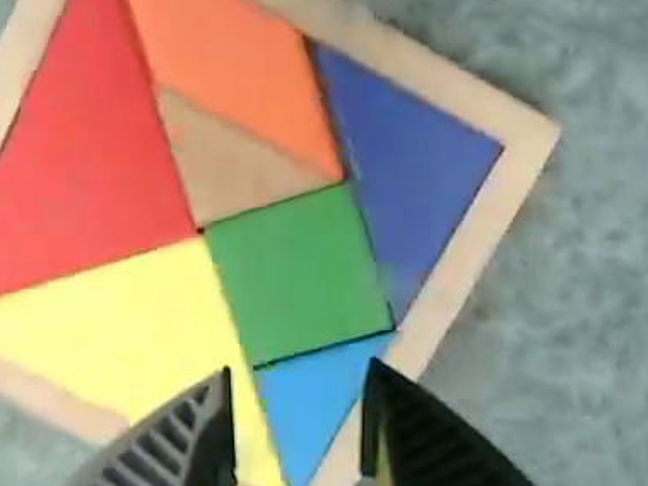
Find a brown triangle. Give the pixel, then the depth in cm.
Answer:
[228,170], 16.4 cm

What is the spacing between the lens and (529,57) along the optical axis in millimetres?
167

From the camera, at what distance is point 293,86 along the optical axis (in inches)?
6.32

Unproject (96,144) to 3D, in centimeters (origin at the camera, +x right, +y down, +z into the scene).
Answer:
(-4.8, -2.1, 16.3)

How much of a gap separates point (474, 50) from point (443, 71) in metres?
0.011

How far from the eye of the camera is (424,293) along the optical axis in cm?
16.7

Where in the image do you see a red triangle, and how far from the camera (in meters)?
(67, 170), 0.164 meters

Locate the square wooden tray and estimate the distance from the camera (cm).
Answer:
(513,161), 16.3 cm

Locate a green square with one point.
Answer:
[296, 272]

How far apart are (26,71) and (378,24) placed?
7.2 cm

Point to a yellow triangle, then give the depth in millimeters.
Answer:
(125,331), 169 millimeters

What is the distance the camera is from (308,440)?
6.74 inches

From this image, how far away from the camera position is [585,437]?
18.3 cm

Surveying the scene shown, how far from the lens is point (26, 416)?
0.614 ft

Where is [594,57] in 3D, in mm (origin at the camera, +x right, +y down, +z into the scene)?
(56, -39, 167)

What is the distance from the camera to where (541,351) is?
0.179 m

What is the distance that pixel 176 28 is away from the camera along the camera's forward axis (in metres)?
0.158

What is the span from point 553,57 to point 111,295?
4.20 inches

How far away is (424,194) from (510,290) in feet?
0.103

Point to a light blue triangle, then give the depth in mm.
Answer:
[308,401], 170 mm
